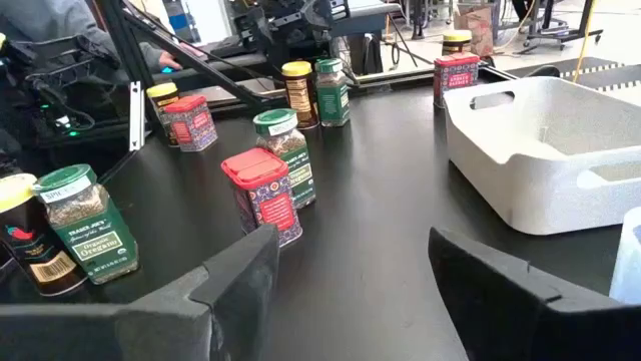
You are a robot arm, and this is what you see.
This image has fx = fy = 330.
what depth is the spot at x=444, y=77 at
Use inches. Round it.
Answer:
Around 22 in.
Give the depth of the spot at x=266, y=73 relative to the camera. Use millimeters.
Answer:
Close to 1034 mm.
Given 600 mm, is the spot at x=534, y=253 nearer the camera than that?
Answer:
Yes
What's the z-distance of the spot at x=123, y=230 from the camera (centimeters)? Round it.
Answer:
I'd estimate 31 cm.
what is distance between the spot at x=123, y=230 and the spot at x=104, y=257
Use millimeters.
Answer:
~29 mm
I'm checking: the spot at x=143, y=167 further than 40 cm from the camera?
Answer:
Yes
